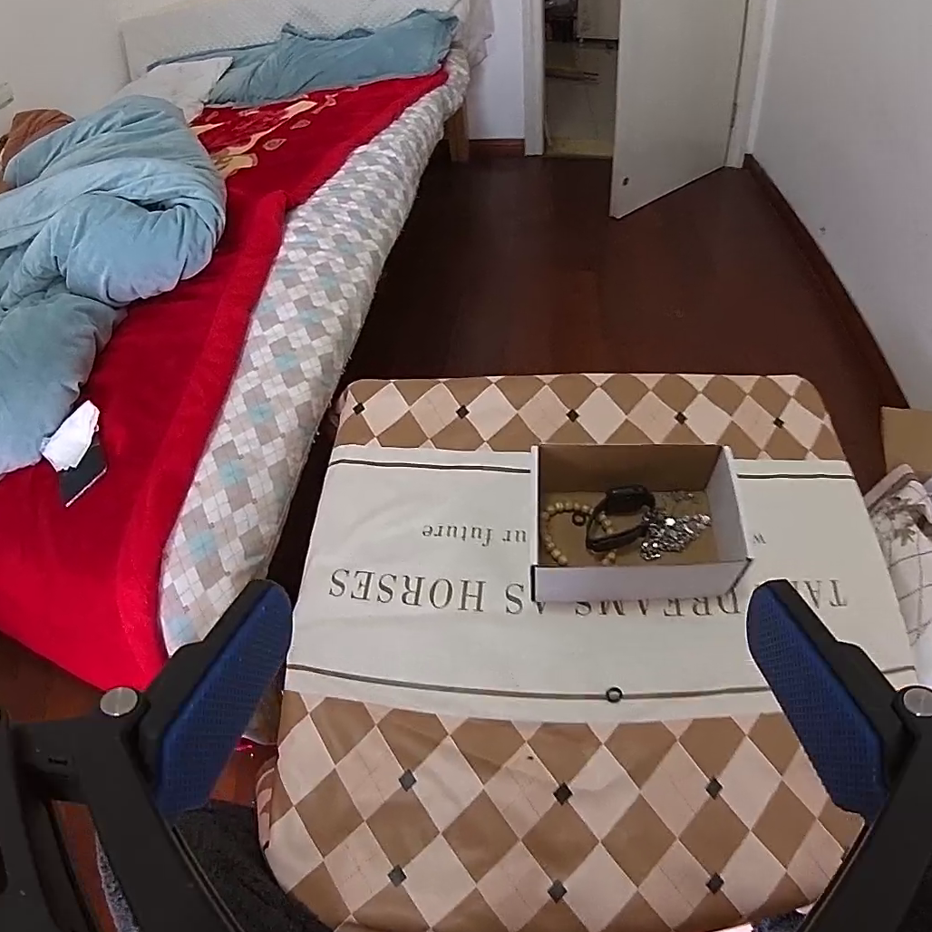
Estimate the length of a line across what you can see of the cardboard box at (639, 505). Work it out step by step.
Real size ≈ 14.0 cm
Edges: (638, 445), (641, 599)
Size in pixels = √((641 - 638)² + (599 - 445)²) = 154 px
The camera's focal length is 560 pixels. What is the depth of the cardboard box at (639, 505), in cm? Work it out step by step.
Depth = focal length · real size / size in pixels = 560 · 14.0 / 154 = 50.9 cm
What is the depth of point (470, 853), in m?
0.327
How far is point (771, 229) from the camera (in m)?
1.784
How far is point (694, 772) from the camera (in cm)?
36.3
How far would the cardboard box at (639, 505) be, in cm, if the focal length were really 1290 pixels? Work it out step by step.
Depth = focal length · real size / size in pixels = 1290 · 14.0 / 154 = 117.3 cm
